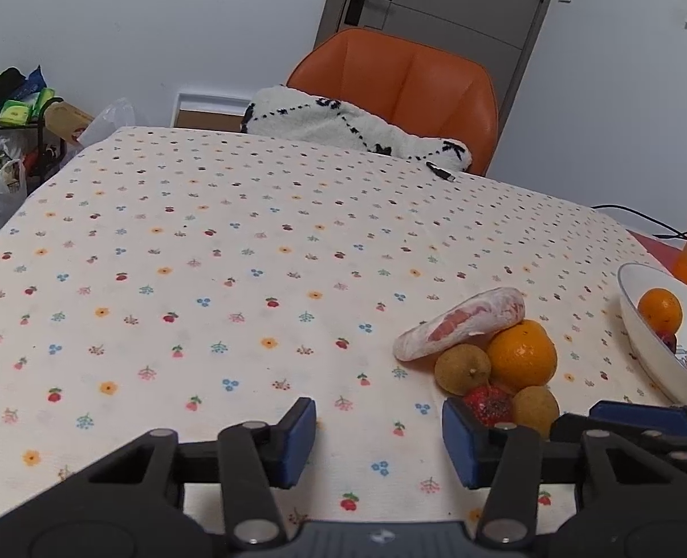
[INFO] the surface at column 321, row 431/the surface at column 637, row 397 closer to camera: The surface at column 321, row 431
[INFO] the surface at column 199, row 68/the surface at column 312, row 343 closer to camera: The surface at column 312, row 343
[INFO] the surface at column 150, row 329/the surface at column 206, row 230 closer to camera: The surface at column 150, row 329
